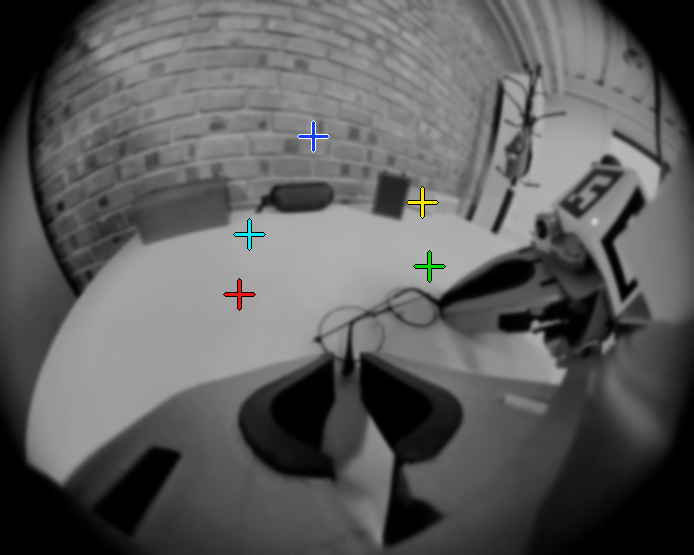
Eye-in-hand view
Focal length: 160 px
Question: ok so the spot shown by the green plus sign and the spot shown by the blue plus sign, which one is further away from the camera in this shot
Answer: the spot shown by the blue plus sign

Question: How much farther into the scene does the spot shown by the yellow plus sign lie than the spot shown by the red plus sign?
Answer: 43.1 cm

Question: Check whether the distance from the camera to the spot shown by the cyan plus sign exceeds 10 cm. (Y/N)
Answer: Y

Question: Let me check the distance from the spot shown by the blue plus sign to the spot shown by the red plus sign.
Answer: 45.9 cm

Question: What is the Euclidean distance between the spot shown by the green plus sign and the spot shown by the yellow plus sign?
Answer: 46.1 cm

